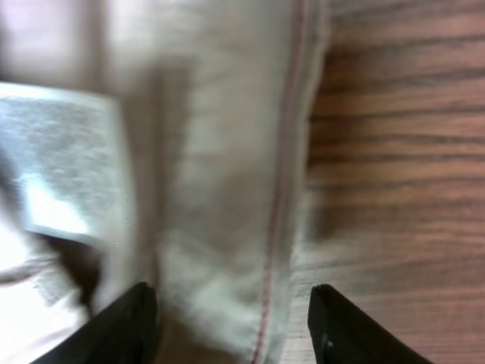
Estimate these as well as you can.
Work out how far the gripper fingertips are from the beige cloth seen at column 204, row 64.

Around 6.7 centimetres

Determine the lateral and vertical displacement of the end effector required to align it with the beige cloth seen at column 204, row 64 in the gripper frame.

0.7 centimetres to the left, 6.3 centimetres up

